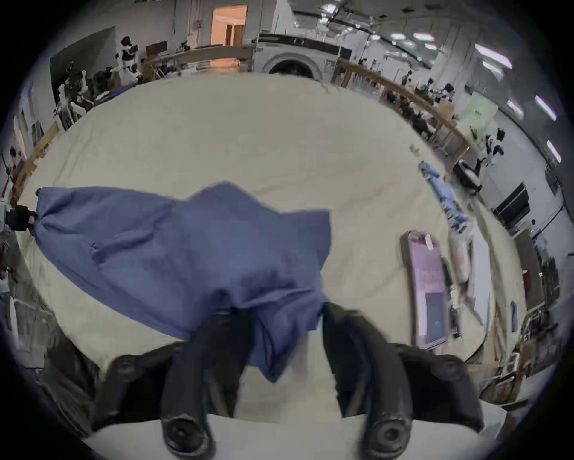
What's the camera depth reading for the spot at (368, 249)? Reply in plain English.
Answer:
7.4 inches from the camera.
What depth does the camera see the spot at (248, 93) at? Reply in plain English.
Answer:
That's 14.9 inches.
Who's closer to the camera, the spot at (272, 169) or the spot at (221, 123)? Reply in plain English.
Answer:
Closer: the spot at (272, 169)
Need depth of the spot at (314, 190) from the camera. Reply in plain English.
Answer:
Looks like 8.5 inches.
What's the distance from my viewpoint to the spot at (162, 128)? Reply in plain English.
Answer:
It's about 9.6 inches away.
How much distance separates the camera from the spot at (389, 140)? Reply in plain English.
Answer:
14.8 inches.
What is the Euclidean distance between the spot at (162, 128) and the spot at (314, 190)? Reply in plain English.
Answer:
The distance is about 13.0 inches.
